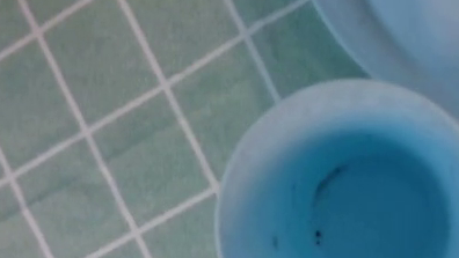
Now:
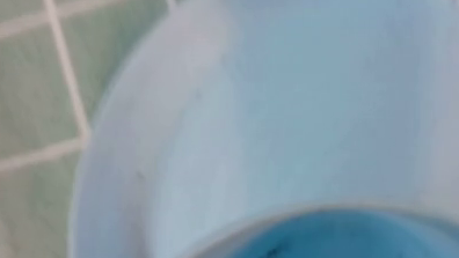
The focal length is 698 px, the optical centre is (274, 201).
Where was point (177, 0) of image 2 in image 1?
out of view
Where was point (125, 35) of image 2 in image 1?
out of view
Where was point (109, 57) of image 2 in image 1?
out of view
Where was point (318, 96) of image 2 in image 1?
out of view
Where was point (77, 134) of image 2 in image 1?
out of view
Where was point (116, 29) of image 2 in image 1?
out of view
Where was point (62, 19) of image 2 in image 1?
out of view
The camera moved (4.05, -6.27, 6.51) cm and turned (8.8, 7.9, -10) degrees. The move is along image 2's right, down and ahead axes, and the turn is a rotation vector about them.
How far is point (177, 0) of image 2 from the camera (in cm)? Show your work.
In image 1: out of view, so can't triangulate
Depth by eye ≈ 23.8 cm
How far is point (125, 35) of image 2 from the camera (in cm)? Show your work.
In image 1: out of view, so can't triangulate
Depth by eye ≈ 23.6 cm
